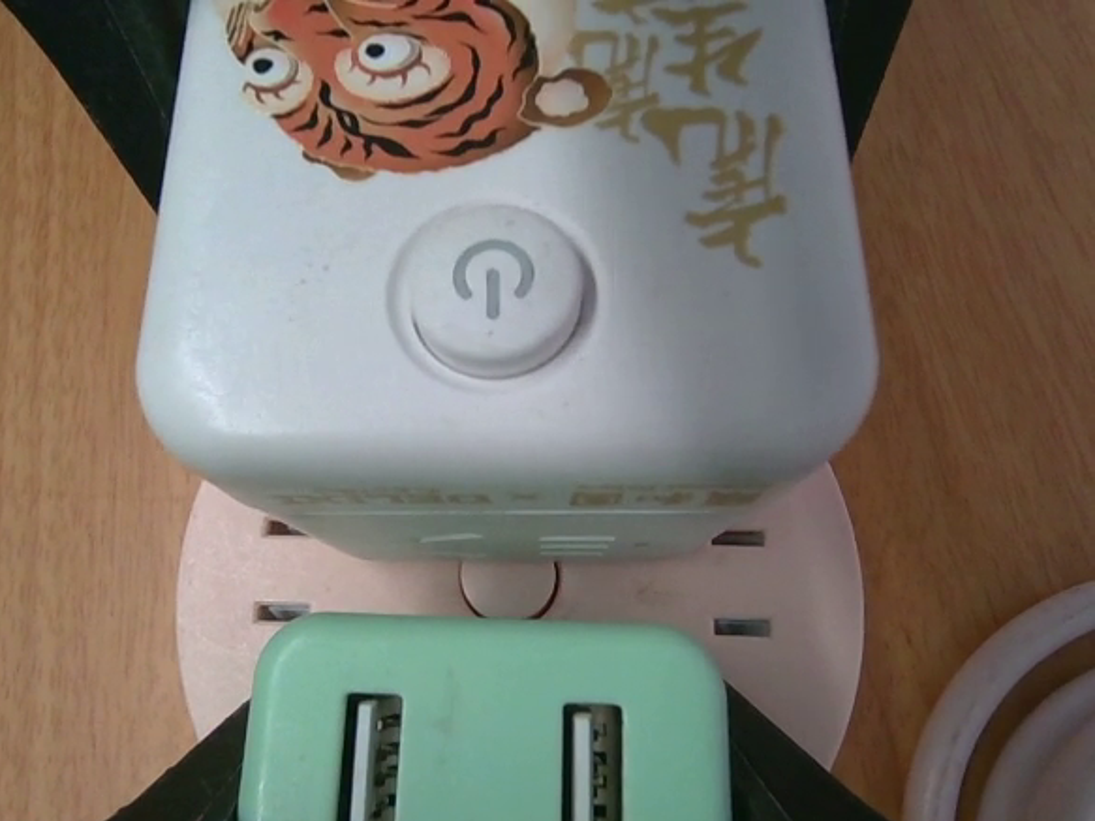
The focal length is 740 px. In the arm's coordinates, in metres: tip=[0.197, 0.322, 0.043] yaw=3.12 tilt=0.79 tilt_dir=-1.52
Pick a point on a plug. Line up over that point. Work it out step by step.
Plug: pixel (453, 759)
Spot straight below the gripper: (493, 707)
Error right in the image ~ -0.001 m
Error up in the image ~ -0.003 m
Image right, in the arm's axes = (cos(yaw), sin(yaw)) = (cos(3.12), sin(3.12)) = (-1.000, 0.022)
Image up, in the arm's axes = (-sin(yaw), cos(yaw)) = (-0.022, -1.000)
Move = error right * image right + error up * image up = -0.001 * (-1.000, 0.022) + (-0.003) * (-0.022, -1.000) = (0.001, 0.003) m
Goal = tip + move = (0.197, 0.322) + (0.001, 0.003) = (0.198, 0.325) m
Distance to move = sqrt(0.001**2 + 0.003**2) = 0.003 m
Lined up to begin with (within 0.02 m)? 0.003 < 0.02, so yes
